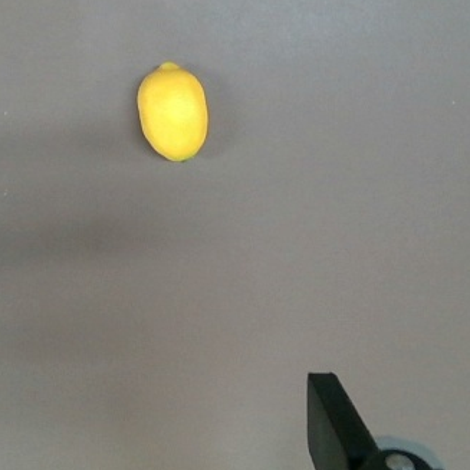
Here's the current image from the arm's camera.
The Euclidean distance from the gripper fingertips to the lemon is 35.0 centimetres.
